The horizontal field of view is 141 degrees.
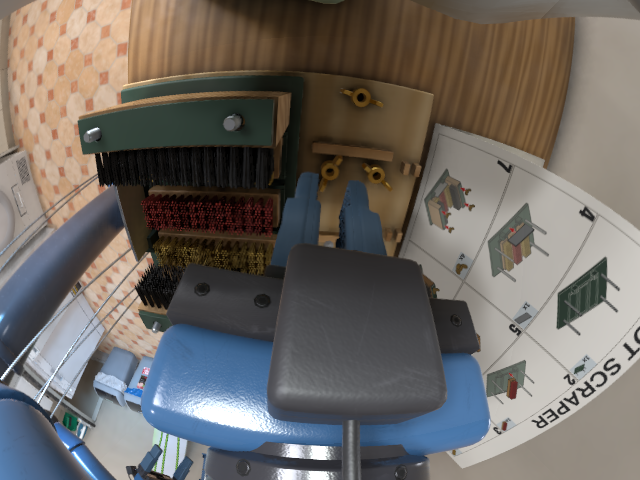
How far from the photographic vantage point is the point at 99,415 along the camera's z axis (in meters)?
1.566

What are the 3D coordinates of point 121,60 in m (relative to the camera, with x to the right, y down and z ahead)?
(-0.933, -0.844, 0.752)

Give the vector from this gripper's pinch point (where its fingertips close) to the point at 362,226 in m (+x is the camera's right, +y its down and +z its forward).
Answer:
(0.013, 0.021, -0.040)

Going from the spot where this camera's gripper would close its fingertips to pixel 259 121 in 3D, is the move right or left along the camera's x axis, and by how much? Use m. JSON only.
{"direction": "left", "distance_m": 0.038}

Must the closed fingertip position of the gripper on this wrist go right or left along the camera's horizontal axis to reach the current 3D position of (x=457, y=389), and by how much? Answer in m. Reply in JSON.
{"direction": "right", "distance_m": 0.032}

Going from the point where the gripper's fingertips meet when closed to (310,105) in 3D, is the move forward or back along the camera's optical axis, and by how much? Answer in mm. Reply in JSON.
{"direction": "forward", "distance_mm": 58}

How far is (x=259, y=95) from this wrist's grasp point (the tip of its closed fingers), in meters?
0.073

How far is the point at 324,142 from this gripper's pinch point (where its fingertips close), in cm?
9.8

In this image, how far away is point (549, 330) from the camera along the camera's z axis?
0.165 meters

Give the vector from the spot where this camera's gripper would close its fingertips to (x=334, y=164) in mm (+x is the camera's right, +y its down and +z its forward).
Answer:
(7, -43, 76)

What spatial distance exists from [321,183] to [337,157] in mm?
31

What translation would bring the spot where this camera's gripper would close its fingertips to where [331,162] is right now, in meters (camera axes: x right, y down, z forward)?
(0.005, -0.047, 0.084)

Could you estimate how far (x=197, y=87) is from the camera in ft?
0.617

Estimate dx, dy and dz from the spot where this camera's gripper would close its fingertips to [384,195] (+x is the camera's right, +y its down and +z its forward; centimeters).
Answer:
(6.3, -2.0, 11.2)

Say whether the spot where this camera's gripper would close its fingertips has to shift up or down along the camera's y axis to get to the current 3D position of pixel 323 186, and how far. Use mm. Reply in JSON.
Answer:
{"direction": "up", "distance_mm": 23}

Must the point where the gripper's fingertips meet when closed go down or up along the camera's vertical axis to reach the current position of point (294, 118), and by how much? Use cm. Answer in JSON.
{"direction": "up", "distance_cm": 8.1}

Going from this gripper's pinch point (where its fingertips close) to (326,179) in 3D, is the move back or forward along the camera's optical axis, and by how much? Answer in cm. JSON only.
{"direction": "forward", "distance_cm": 8.8}

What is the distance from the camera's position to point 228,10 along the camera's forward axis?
0.168m
